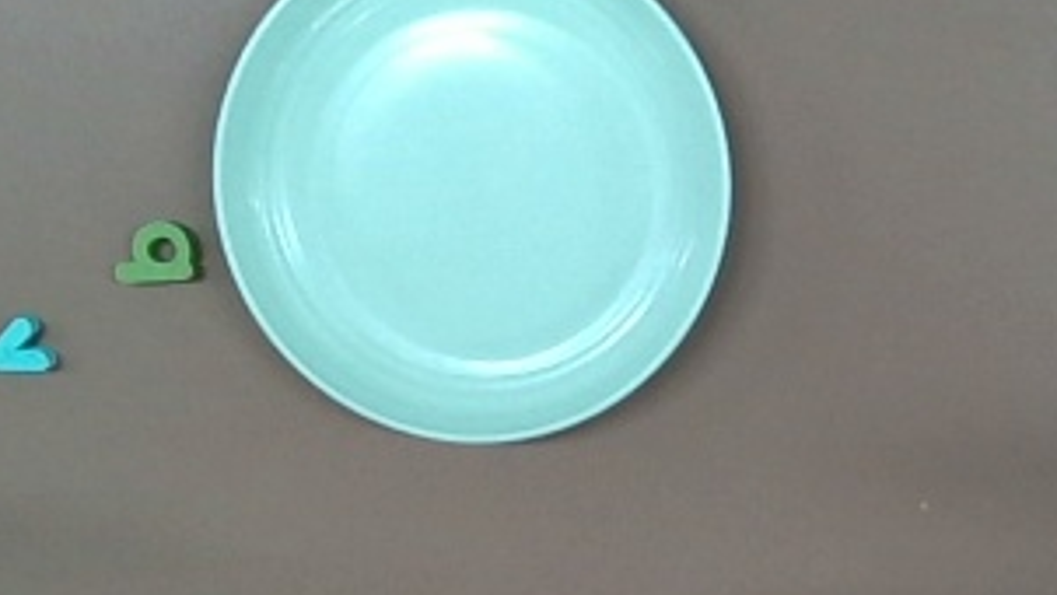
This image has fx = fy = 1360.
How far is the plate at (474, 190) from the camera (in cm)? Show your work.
Actual size ≈ 19.9 cm
Opposite edges: (215, 180), (729, 180)
Apparent size = 729 - 215 = 514 px
Distance = focal length × actual size / apparent size = 1360 × 19.9 / 514 = 52.7 cm
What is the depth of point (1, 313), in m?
0.563
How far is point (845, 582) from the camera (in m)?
0.576
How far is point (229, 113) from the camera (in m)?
0.516
